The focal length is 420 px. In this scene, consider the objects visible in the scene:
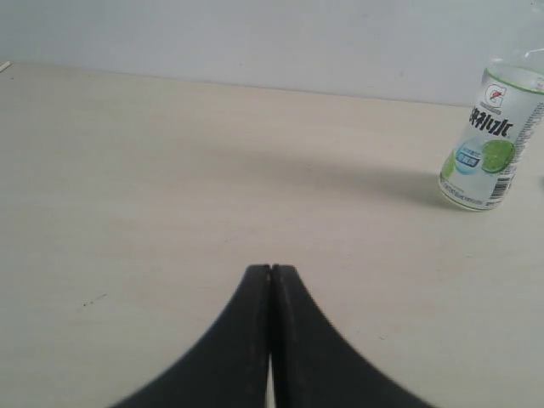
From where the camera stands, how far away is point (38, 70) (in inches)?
25.05

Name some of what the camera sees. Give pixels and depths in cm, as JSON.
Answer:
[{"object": "bottle", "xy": [490, 140], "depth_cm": 41.4}]

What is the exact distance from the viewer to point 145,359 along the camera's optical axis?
0.283 metres

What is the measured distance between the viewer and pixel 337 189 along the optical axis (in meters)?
0.463

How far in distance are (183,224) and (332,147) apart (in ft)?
0.772

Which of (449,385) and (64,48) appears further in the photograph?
(64,48)

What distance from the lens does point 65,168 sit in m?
0.444

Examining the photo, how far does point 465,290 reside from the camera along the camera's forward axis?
36.1 cm

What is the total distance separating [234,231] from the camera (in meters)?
0.391

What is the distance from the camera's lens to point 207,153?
1.632 ft

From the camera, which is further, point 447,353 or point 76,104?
point 76,104

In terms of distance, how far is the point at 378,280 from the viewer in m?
0.359

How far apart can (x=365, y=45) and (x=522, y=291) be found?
40.6cm

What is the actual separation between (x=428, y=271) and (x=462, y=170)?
0.428 feet

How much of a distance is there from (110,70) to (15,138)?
0.216m

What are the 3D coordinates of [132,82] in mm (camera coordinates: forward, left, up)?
(637, 210, 156)

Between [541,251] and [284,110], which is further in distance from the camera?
[284,110]

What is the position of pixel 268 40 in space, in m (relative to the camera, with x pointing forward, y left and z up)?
(0.622, 0.004, 0.215)
